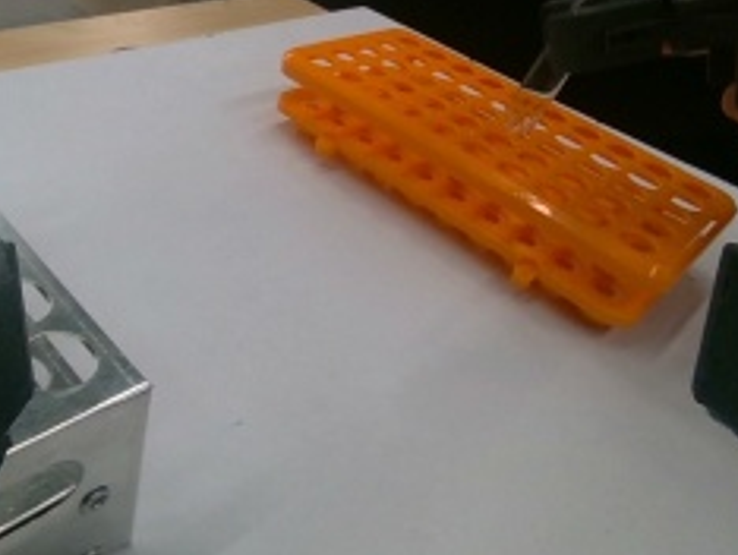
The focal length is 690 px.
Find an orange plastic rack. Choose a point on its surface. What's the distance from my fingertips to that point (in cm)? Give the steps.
Where the fingertips would meet: pixel (350, 267), depth ≈ 11.2 cm
Orange plastic rack: pixel (597, 219), depth ≈ 32.5 cm
Ahead = object depth - fingertip depth = 32.5 - 11.2 = 21.3 cm
Right of the fingertips ≈ 13.7 cm
Down from the fingertips ≈ -1.9 cm
Straight-line distance = √(ahead² + right² + down²) = √(21.3² + 13.7² + (-1.9)²) = 25.4 cm
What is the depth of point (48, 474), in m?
0.157
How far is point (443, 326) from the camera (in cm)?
31.5
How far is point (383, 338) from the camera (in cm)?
30.1
